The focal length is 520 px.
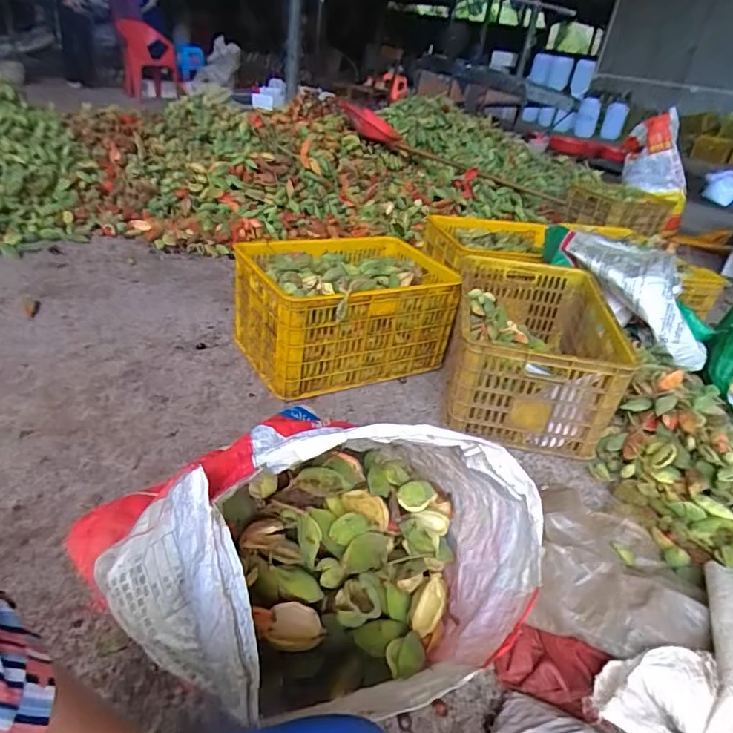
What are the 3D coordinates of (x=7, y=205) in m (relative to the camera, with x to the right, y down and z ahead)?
(-1.658, -0.742, 2.385)

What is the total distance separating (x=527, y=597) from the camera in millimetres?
592

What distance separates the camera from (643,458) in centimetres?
132.2

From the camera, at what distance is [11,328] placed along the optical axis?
5.317ft

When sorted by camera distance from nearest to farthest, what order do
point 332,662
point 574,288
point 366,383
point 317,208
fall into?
1. point 332,662
2. point 366,383
3. point 574,288
4. point 317,208

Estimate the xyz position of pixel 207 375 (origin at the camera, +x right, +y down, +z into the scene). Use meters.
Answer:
(-0.473, 0.025, 1.535)

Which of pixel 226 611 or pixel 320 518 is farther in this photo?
pixel 320 518

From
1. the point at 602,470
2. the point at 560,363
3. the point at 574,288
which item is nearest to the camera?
the point at 560,363

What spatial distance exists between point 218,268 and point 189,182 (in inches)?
27.87

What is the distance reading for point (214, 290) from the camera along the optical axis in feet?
7.09

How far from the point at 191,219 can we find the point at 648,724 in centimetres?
248.3

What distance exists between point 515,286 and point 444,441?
1.31 metres

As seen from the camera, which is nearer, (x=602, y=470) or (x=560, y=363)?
(x=560, y=363)

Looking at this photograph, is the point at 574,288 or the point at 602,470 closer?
the point at 602,470

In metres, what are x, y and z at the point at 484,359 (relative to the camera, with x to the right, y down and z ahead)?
(0.295, -0.018, 1.286)

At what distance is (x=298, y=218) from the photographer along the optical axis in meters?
2.58

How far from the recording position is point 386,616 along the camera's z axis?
68.4 centimetres

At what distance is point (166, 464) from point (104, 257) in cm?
141.0

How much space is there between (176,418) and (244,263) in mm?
493

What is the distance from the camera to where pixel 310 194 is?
2739mm

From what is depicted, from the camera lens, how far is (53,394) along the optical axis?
4.466 feet

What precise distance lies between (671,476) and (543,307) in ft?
2.48

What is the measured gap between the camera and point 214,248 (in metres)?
2.40
